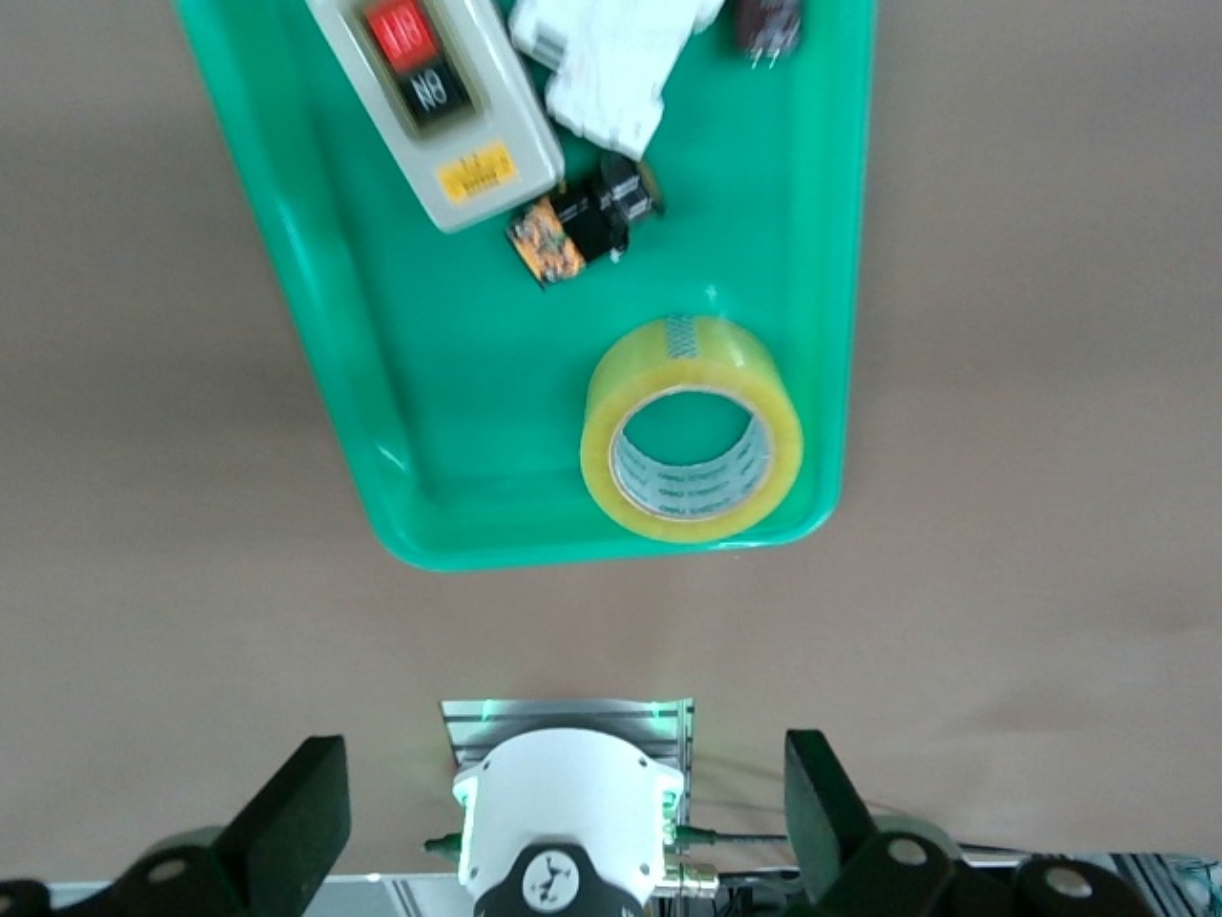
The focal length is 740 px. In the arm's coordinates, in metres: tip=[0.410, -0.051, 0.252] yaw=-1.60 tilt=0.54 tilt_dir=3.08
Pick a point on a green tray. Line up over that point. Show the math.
Green tray: at (451, 367)
Going straight down, the gripper lands at: (600, 294)
Gap right in the picture ≈ -0.081 m
Gap up in the picture ≈ -0.039 m
Picture right, in the arm's axes = (cos(yaw), sin(yaw)) = (cos(-1.60), sin(-1.60)) = (-0.029, -1.000)
Picture up, in the arm's axes = (-sin(yaw), cos(yaw)) = (1.000, -0.029)
Move = gap right · picture right + gap up · picture up = -0.081 · (-0.029, -1.000) + (-0.039) · (1.000, -0.029) = (-0.037, 0.082) m
New position = tip + move = (0.410, -0.051) + (-0.037, 0.082) = (0.373, 0.031) m
Length of the move = √((-0.037)² + 0.082²) = 0.090 m
Already lined up (within 0.02 m)? 0.090 ≥ 0.02, so no
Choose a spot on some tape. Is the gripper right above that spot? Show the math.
Tape: at (707, 501)
Going straight down, the gripper lands at: (600, 294)
Gap right in the picture ≈ 0.055 m
Gap up in the picture ≈ -0.105 m
Picture right, in the arm's axes = (cos(yaw), sin(yaw)) = (cos(-1.60), sin(-1.60)) = (-0.029, -1.000)
Picture up, in the arm's axes = (-sin(yaw), cos(yaw)) = (1.000, -0.029)
Move = gap right · picture right + gap up · picture up = 0.055 · (-0.029, -1.000) + (-0.105) · (1.000, -0.029) = (-0.107, -0.052) m
New position = tip + move = (0.410, -0.051) + (-0.107, -0.052) = (0.303, -0.103) m
Length of the move = √((-0.107)² + (-0.052)²) = 0.119 m
Lined up (within 0.02 m)? 0.119 ≥ 0.02, so no
